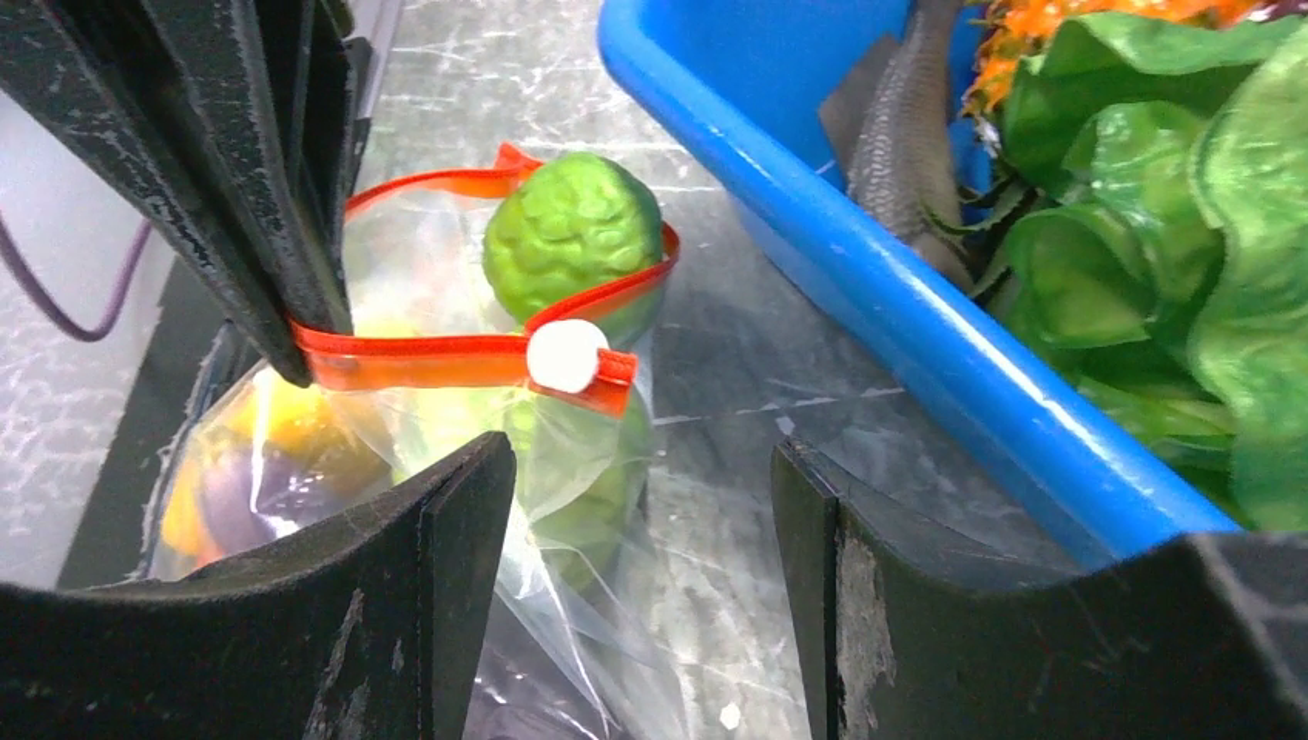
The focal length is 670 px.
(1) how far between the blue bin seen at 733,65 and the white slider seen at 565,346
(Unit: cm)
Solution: The blue bin seen at 733,65 and the white slider seen at 565,346 are 18.1 cm apart.
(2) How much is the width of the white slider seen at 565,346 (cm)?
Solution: The true width of the white slider seen at 565,346 is 1.6 cm.
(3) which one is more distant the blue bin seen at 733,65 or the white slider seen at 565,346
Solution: Between the blue bin seen at 733,65 and the white slider seen at 565,346, the greater distance from the camera belongs to the blue bin.
